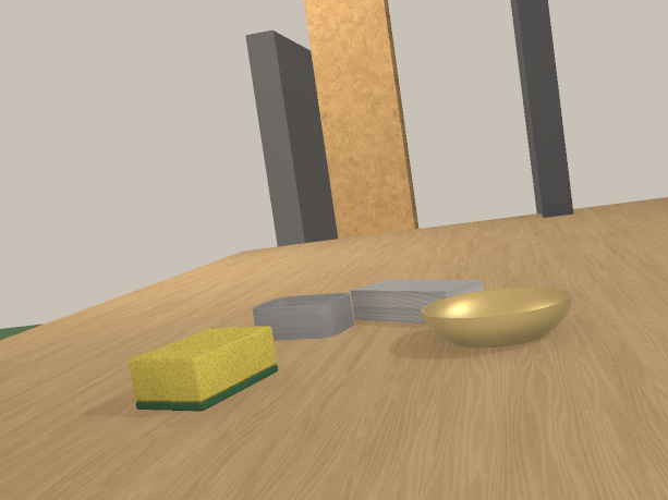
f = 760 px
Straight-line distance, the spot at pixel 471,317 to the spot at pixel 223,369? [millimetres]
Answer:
247 millimeters
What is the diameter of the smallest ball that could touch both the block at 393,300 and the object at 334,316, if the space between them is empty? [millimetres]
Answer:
15 millimeters
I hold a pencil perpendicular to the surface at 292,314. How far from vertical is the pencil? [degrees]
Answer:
90 degrees
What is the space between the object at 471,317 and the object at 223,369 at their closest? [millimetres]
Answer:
130 millimeters
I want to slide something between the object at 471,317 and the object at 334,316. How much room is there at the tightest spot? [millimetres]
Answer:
113 millimeters
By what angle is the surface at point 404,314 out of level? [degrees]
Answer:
90 degrees
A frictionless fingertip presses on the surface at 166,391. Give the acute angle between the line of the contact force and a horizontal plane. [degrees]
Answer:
0 degrees
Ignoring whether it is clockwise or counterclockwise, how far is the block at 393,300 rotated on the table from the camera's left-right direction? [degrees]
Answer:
48 degrees
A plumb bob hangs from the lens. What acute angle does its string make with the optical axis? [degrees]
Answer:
85 degrees
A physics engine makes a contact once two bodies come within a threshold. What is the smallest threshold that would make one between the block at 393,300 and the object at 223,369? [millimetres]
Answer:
176 millimeters
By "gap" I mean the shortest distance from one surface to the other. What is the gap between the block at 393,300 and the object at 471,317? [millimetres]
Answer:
16 millimeters
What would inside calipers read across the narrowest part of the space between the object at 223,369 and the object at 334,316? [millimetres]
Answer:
111 millimeters
